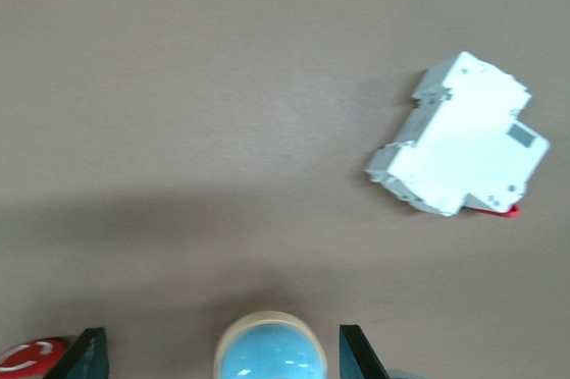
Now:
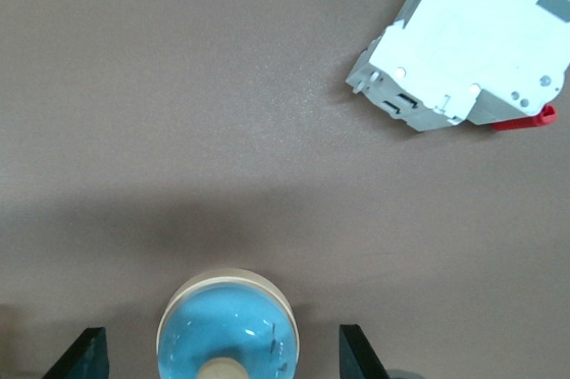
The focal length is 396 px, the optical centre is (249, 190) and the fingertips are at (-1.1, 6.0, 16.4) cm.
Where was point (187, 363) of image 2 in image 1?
out of view
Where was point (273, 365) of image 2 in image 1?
out of view
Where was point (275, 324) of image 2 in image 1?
[309, 356]
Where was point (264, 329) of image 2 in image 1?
[301, 360]
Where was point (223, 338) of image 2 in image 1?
[272, 368]
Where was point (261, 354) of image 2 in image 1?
out of view
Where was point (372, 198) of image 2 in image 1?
[381, 259]
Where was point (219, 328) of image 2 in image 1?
[269, 360]
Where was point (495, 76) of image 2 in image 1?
[477, 183]
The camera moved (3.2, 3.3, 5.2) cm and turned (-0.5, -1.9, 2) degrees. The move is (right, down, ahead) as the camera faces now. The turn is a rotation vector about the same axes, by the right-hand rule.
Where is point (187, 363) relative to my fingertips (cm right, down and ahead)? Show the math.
Match in image 1: out of view, so can't triangulate
Depth ~ 14.9 cm
Right of the camera = (x - centre x) * depth / focal length = (187 - 249) * 14.9 / 396 = -2.3 cm
Down from the camera = (y - centre y) * depth / focal length = (363 - 190) * 14.9 / 396 = 6.5 cm
From the fingertips = (right, down, depth) - fingertips = (-2.3, 6.5, 14.9) - (-1.1, 6.0, 16.4) = (-1.2, 0.5, -1.5) cm
Would closing now pinch that exact spot? yes
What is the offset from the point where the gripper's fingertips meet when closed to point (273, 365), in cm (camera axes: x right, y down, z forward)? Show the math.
Match in image 1: out of view, so can't triangulate
Depth ~ 15.2 cm
Right of the camera = (x - centre x) * depth / focal length = (273 - 249) * 15.2 / 396 = 0.9 cm
Down from the camera = (y - centre y) * depth / focal length = (365 - 190) * 15.2 / 396 = 6.7 cm
From the fingertips = (right, down, depth) - fingertips = (0.9, 6.7, 15.2) - (-1.1, 6.0, 16.4) = (2.0, 0.7, -1.2) cm
Would closing now pinch that exact spot? maybe
